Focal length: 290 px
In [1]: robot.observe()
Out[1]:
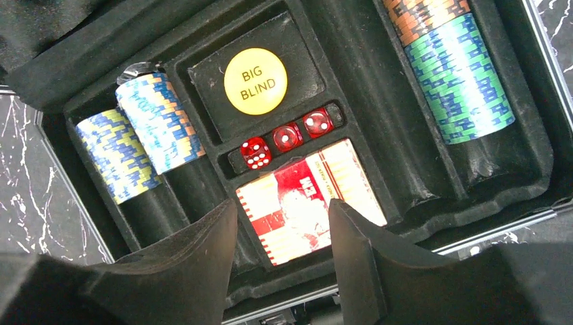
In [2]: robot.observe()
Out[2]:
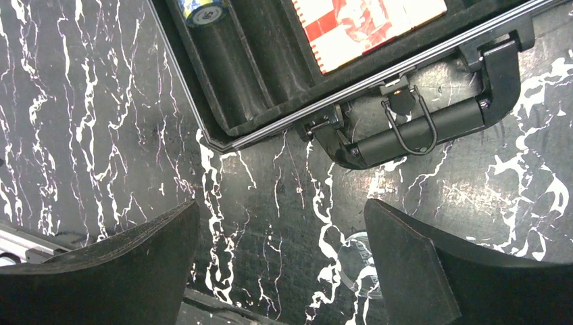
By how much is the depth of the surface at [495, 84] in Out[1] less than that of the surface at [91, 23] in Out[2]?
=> 189 mm
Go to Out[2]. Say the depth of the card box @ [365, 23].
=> 206 mm
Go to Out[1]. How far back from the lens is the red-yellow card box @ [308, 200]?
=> 209 mm
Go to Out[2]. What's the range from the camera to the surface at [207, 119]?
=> 260 mm
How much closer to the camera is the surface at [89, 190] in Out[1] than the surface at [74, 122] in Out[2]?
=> 178 mm
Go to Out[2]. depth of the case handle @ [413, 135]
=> 218 mm
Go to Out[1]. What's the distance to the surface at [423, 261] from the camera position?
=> 65 mm
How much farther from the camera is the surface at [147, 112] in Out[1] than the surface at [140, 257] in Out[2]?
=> 117 mm
